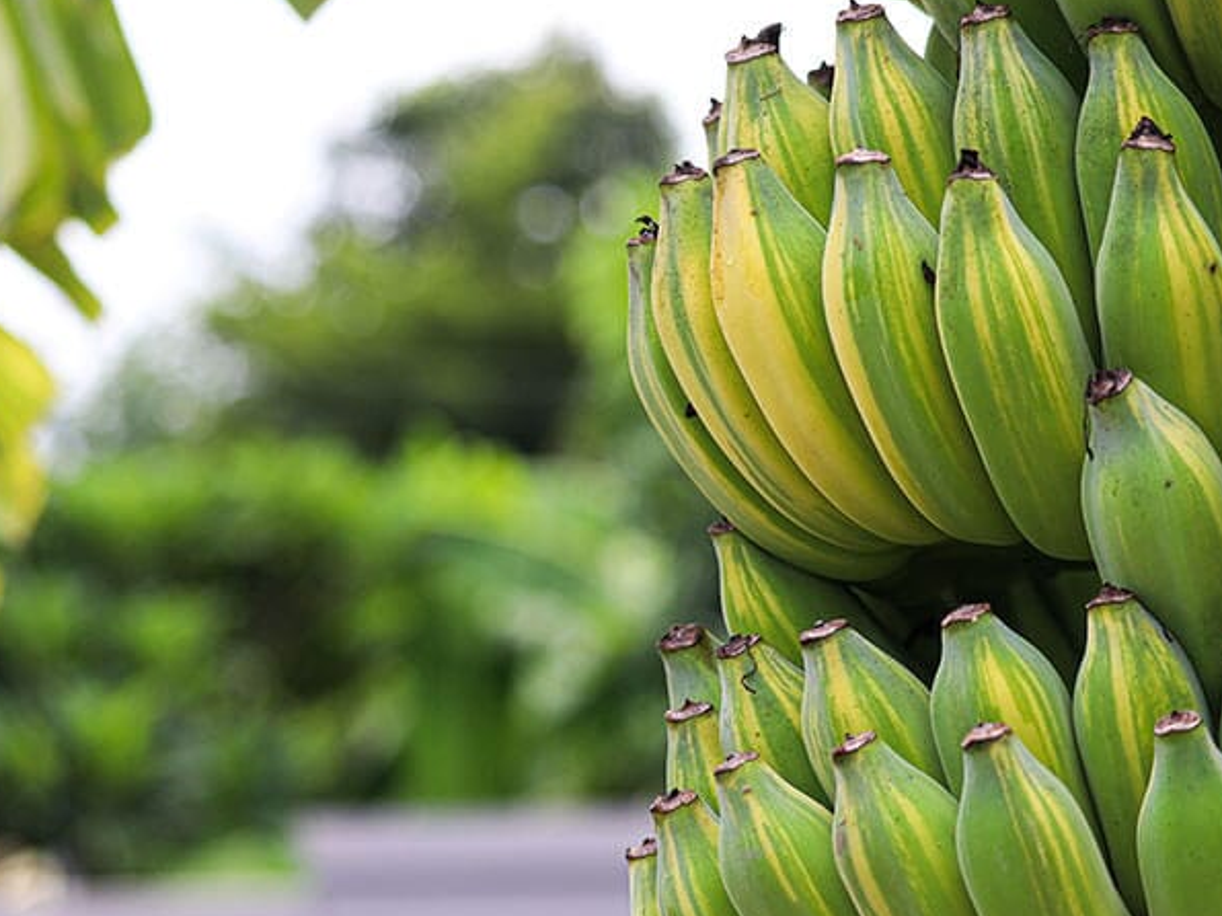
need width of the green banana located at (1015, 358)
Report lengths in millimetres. 39 mm
